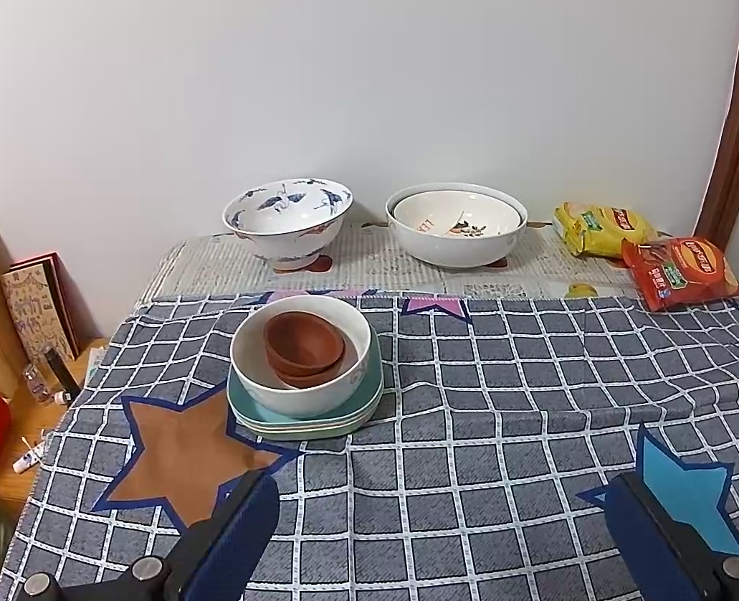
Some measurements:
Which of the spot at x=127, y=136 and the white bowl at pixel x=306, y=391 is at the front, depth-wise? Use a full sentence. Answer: Looking at the spot at x=127, y=136 and the white bowl at pixel x=306, y=391, the camera sits closer to the white bowl at pixel x=306, y=391.
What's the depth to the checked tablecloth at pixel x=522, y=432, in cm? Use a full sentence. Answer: The checked tablecloth at pixel x=522, y=432 lies at roughly 35.1 centimeters from the camera.
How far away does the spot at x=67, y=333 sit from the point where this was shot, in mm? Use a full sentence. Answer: The z-distance from the camera to the spot at x=67, y=333 is 737 millimeters.
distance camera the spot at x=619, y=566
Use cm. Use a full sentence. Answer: The spot at x=619, y=566 has a depth from the camera of 24.7 centimeters.
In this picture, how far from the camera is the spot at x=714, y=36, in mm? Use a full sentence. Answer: The spot at x=714, y=36 sits 490 millimeters from the camera.
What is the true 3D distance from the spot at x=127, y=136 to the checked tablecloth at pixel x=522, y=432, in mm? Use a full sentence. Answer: The real-world distance between the spot at x=127, y=136 and the checked tablecloth at pixel x=522, y=432 is approximately 712 millimeters.
